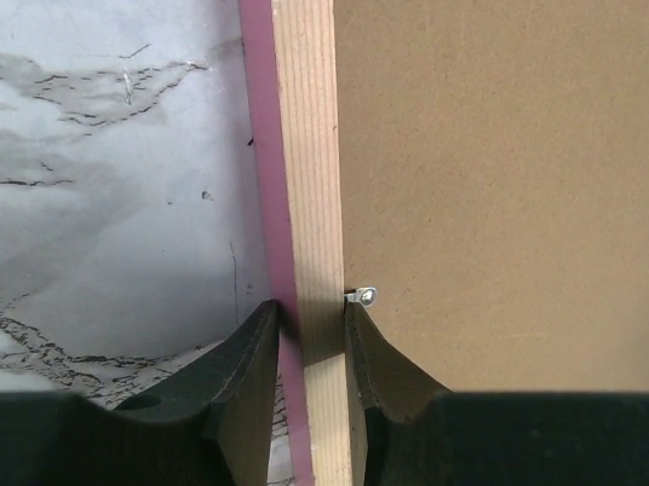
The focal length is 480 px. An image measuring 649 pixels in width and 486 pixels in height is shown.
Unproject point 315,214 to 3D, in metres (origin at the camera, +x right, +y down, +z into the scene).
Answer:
(-0.002, -0.008, 0.132)

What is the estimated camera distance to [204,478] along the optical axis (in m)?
0.062

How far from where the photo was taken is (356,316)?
127 millimetres

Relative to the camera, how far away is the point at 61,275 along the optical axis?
118mm

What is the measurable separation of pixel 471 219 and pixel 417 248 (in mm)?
25

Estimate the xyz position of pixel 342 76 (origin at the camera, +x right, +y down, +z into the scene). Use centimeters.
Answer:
(0.5, -4.6, 13.1)

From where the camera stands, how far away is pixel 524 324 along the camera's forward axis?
21.5 centimetres

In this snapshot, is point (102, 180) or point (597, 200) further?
point (597, 200)

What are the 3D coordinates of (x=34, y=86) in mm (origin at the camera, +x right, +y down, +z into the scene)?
(-62, -33, 102)

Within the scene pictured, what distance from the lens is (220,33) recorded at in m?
0.116

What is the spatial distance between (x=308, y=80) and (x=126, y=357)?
9.1cm

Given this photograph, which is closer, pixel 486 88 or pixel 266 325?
pixel 266 325

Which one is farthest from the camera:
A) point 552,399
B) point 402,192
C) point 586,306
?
point 586,306

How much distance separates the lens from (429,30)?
137 mm

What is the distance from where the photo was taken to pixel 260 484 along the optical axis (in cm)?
10.9

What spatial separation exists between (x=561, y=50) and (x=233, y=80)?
0.116 meters

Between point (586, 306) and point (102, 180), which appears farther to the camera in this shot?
point (586, 306)

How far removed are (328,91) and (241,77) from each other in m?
0.023

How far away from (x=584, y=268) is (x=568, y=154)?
0.067 metres

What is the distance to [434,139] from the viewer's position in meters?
0.152

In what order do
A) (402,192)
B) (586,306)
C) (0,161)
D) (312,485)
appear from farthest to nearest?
(586,306) → (312,485) → (402,192) → (0,161)

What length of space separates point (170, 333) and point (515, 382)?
0.571 ft

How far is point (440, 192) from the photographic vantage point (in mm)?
161
